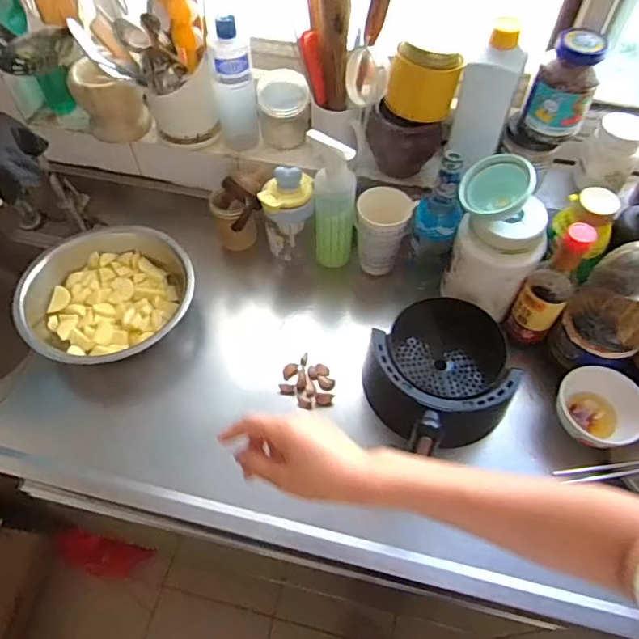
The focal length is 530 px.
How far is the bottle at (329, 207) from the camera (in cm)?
84.2
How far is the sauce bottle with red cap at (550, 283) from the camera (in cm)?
75.2
